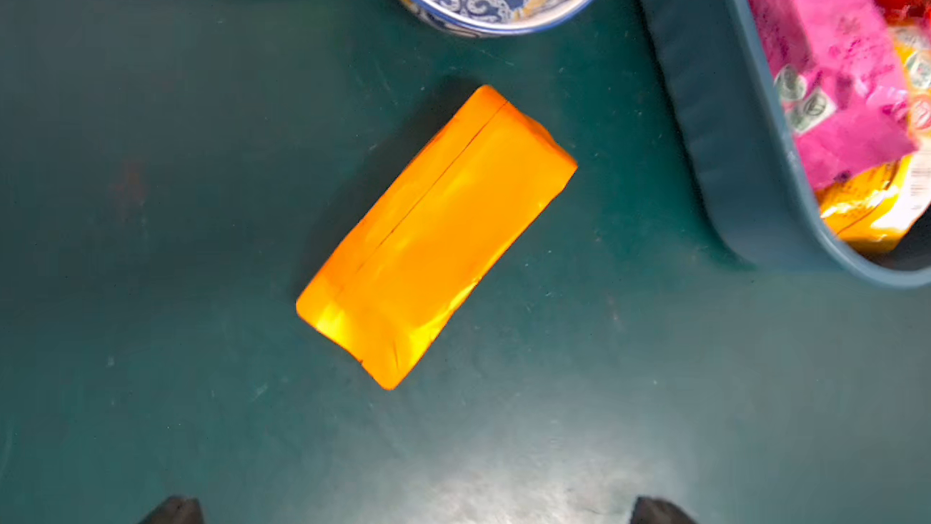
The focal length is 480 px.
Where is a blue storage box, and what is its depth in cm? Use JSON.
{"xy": [756, 221], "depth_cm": 21.5}
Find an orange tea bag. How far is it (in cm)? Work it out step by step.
Position in the image: (475, 188)
Edges: (342, 346), (532, 120)
Size in the image = sqrt((532 - 342)^2 + (346 - 120)^2) = 295 px
True size: about 12.5 cm
Depth = focal length * true size / size in the image = 480 * 12.5 / 295 = 20.3 cm
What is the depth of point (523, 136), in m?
0.212
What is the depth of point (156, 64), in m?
0.207
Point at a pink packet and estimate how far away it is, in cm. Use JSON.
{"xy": [822, 27], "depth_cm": 17.3}
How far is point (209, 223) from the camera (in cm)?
20.7
